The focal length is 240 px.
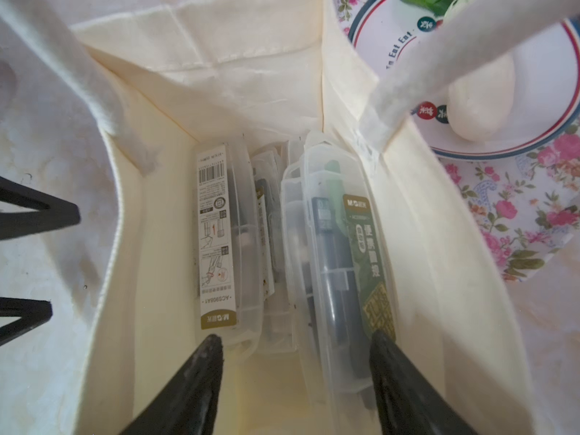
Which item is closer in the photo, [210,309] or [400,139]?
[400,139]

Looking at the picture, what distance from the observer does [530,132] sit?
0.19 metres

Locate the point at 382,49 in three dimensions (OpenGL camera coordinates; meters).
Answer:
(0.092, 0.155, -0.234)

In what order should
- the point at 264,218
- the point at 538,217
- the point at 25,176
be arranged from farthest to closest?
1. the point at 25,176
2. the point at 538,217
3. the point at 264,218

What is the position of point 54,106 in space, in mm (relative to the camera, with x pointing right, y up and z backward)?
(-279, 122, -291)

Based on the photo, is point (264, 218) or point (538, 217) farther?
point (538, 217)

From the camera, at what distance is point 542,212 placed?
189mm

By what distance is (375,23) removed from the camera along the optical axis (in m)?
0.24

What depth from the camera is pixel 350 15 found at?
0.829 feet

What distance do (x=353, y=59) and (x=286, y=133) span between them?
0.09m

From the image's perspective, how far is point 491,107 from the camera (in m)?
0.19

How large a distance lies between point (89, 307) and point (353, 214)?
0.814 ft

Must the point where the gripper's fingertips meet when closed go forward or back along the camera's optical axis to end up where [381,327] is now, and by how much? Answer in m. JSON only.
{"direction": "forward", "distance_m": 0.025}

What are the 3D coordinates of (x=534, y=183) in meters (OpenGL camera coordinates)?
(0.203, 0.026, -0.195)

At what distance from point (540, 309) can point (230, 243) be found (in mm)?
231

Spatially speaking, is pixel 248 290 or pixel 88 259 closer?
pixel 248 290

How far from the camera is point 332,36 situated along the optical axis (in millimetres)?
104

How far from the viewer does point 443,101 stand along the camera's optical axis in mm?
210

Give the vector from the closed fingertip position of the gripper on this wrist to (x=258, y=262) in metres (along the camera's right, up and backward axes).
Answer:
(-0.024, 0.020, -0.064)

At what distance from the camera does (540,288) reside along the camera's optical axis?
7.15 inches

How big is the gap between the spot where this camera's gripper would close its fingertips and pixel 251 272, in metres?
0.07

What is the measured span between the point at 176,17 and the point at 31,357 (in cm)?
29.1

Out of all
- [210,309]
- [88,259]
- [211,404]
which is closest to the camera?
[211,404]

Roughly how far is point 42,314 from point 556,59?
0.46 meters

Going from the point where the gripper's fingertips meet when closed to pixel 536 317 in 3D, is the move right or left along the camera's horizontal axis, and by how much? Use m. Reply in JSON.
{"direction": "right", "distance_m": 0.180}

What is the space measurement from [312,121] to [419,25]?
0.577 feet

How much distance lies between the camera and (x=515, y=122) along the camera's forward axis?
190mm
